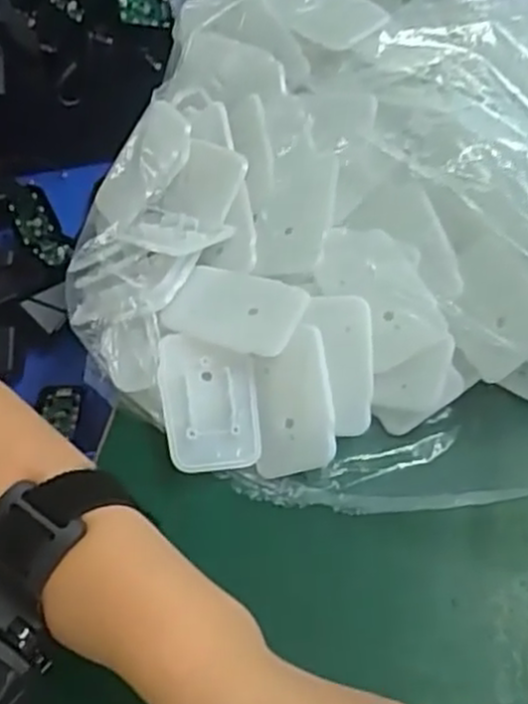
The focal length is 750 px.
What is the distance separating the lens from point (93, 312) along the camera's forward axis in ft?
1.296

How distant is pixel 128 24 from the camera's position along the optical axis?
0.727m

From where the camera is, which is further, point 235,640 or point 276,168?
point 276,168

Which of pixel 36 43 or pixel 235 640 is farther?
pixel 36 43

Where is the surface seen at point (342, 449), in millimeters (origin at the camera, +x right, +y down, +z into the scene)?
(37, 46, 350)

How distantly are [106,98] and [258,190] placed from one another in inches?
15.51

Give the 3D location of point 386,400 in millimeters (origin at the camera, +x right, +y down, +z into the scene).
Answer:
(58, 23, 355)

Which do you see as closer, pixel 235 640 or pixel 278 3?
pixel 235 640

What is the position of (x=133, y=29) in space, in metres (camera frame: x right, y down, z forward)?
(-0.123, -0.301, 0.726)

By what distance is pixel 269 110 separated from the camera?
413mm

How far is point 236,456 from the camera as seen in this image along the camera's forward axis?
0.347 meters

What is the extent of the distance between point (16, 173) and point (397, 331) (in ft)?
1.865

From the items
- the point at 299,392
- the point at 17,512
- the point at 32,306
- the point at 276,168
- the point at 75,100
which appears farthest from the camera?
the point at 75,100

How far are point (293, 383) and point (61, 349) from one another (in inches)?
14.26

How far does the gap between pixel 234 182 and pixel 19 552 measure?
0.218 metres

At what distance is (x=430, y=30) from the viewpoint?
417 mm

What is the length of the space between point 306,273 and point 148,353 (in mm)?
86

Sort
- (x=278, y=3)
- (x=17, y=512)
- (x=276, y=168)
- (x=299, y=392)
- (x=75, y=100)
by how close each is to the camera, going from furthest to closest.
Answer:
(x=75, y=100)
(x=278, y=3)
(x=276, y=168)
(x=299, y=392)
(x=17, y=512)

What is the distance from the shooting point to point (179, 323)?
371mm

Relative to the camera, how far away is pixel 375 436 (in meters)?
0.355

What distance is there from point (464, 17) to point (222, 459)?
0.271 meters

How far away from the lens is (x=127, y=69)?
2.303 feet

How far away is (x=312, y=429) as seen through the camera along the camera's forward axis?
339 mm
